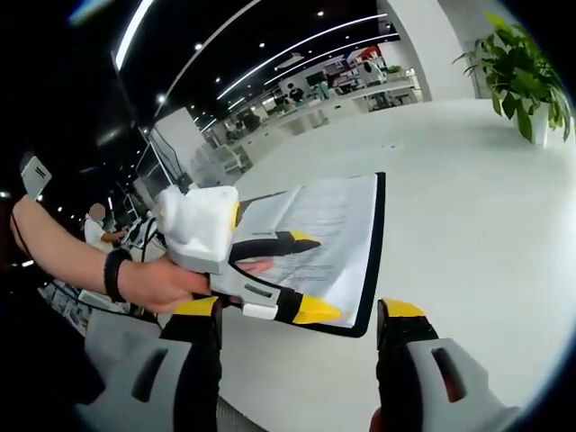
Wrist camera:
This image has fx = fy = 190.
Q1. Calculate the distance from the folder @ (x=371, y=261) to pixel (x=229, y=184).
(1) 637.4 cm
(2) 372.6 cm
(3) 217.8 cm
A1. 2

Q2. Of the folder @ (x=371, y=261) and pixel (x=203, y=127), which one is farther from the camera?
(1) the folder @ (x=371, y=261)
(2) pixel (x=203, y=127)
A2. 2

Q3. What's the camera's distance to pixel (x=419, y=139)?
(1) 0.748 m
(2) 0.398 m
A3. 2

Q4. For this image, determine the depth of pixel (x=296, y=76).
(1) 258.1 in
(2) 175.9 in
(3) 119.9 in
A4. 2

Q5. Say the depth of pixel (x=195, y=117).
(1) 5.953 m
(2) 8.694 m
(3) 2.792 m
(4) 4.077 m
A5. 4

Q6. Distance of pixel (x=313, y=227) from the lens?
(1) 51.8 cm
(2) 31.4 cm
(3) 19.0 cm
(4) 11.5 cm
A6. 2

